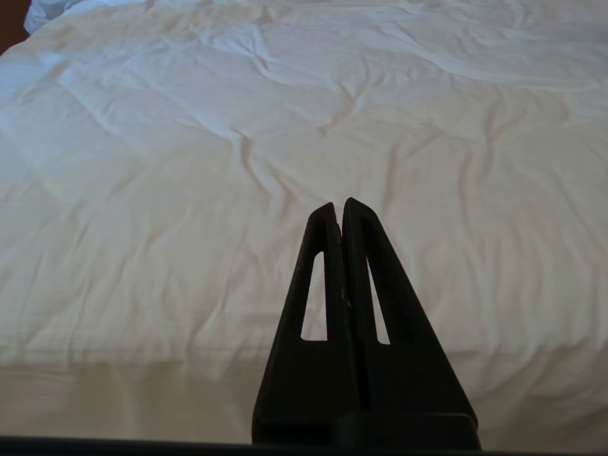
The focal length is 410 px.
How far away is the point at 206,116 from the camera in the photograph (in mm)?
579

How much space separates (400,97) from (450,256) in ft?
1.061

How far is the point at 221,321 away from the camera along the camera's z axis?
0.358 m

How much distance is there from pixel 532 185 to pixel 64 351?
1.623ft

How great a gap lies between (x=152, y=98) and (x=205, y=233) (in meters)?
0.322

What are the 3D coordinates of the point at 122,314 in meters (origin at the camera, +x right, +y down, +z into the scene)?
(-0.163, 0.077, 0.362)

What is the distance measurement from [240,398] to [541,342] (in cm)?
26.6

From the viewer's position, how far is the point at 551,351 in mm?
344

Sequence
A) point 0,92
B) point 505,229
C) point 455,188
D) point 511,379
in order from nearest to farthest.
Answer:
1. point 511,379
2. point 505,229
3. point 455,188
4. point 0,92

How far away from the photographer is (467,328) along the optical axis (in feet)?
1.144

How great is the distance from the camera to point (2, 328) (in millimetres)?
359

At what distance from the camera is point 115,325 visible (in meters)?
0.358

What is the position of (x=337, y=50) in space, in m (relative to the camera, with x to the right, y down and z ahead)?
(0.059, -0.326, 0.753)

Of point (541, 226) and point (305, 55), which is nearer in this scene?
point (541, 226)

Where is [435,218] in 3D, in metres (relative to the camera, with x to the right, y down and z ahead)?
(0.132, -0.009, 0.415)

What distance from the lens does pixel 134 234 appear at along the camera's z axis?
0.411m

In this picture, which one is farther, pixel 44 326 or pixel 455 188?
pixel 455 188

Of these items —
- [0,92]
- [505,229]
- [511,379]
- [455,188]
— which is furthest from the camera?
[0,92]

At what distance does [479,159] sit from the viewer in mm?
488

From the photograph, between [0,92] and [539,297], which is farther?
[0,92]

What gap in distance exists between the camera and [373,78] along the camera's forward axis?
0.663 meters

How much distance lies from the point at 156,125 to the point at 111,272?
0.259 meters

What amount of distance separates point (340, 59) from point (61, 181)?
1.618ft
